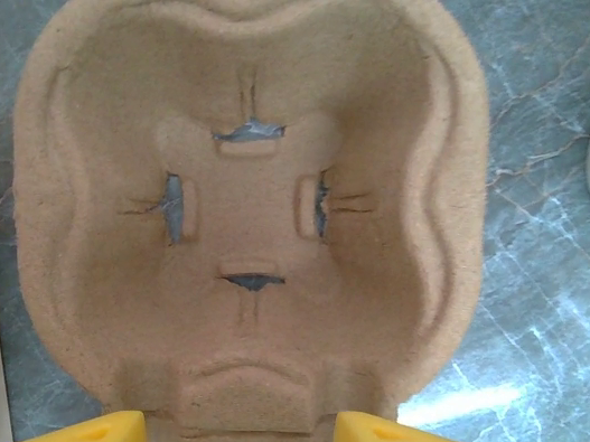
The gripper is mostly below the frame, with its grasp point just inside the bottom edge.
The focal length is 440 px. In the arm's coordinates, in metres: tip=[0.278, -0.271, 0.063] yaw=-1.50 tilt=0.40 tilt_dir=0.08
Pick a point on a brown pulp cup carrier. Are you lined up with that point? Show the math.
Brown pulp cup carrier: pixel (249, 224)
Spot straight below the gripper: (238, 428)
Offset right in the picture ≈ 0.003 m
Offset up in the picture ≈ 0.046 m
Picture right, in the arm's axes = (cos(yaw), sin(yaw)) = (cos(-1.50), sin(-1.50)) = (0.071, -0.997)
Picture up, in the arm's axes = (-sin(yaw), cos(yaw)) = (0.997, 0.071)
Move = offset right × picture right + offset up × picture up = 0.003 × (0.071, -0.997) + 0.046 × (0.997, 0.071) = (0.046, 0.000) m
Target = tip + move = (0.278, -0.271) + (0.046, 0.000) = (0.324, -0.271) m
Distance to move = √(0.046² + 0.000²) = 0.046 m
Lined up (within 0.02 m)? 0.046 ≥ 0.02, so no
